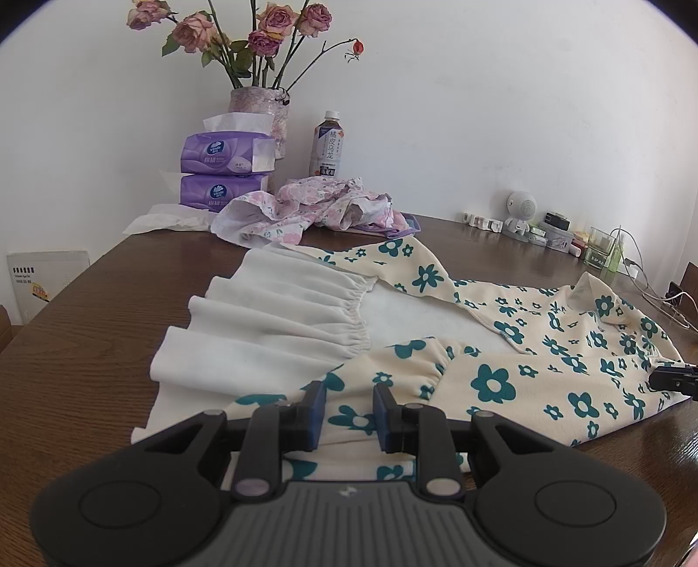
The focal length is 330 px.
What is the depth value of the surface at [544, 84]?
Close to 0.612 metres.

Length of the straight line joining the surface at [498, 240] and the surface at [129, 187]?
Roughly 0.917 metres in a straight line.

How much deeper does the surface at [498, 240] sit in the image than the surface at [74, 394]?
0.555 metres, approximately.

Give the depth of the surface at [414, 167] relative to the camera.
0.718 metres, roughly.

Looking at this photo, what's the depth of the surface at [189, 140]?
0.425 metres from the camera.

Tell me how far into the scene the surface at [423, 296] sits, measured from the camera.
Close to 0.310 metres.

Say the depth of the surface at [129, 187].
About 0.629 metres from the camera.

